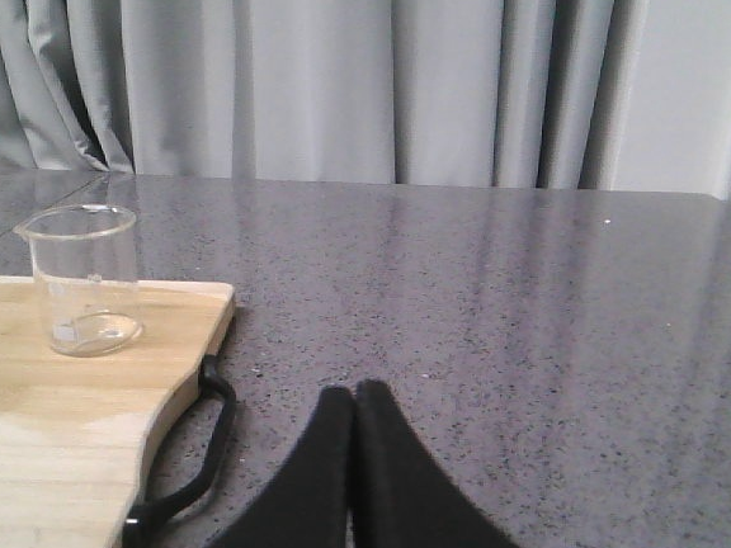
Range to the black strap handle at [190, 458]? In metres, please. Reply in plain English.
Looking through the camera, the black strap handle at [190, 458] is about 0.262 m away.
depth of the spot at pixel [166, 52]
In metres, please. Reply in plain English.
The distance between the camera and the spot at pixel [166, 52] comes out to 0.657 m.
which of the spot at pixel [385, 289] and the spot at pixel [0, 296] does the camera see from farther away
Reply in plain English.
Between the spot at pixel [385, 289] and the spot at pixel [0, 296], the object deeper in the scene is the spot at pixel [385, 289].
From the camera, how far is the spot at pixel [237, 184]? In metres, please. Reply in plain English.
From where the picture was taken, the spot at pixel [237, 184] is about 0.684 m away.
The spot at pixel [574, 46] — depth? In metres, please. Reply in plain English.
The camera sees the spot at pixel [574, 46] at a depth of 0.662 m.
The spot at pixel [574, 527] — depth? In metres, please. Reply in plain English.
The range from the camera to the spot at pixel [574, 527] is 0.239 m.
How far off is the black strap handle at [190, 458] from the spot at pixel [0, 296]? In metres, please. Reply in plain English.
The Euclidean distance from the spot at pixel [0, 296] to the black strap handle at [190, 458] measures 0.184 m.
